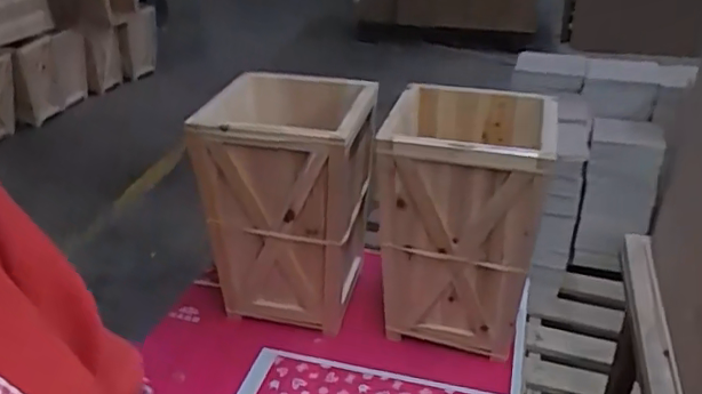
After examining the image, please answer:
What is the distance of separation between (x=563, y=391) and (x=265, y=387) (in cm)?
78.9

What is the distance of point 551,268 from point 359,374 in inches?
34.87

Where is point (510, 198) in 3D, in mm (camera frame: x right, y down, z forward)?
(220, 2, 885)

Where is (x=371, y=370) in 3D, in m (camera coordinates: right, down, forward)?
(0.032, 0.280, 1.032)

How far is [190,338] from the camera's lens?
1.14 metres

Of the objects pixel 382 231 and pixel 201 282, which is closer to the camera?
pixel 382 231

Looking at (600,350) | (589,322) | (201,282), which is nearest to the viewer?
(201,282)

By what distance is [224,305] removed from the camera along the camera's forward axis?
1.14 metres

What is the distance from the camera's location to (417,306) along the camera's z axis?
3.425ft

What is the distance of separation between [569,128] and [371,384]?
982 millimetres

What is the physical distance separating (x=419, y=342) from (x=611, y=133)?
3.368 ft

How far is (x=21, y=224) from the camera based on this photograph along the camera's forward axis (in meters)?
0.26

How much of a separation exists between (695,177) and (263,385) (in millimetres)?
919

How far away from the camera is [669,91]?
1662mm

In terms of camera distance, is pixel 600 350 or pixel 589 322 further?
pixel 589 322

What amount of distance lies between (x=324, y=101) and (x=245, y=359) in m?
0.46

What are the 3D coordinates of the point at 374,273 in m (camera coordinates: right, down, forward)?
(0.040, 0.132, 1.105)

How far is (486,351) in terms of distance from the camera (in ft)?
3.44

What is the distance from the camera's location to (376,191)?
96.3cm

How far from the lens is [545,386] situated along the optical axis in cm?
148.5

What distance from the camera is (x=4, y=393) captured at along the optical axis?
0.627 feet

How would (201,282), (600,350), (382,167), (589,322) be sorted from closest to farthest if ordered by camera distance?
(382,167) → (201,282) → (600,350) → (589,322)
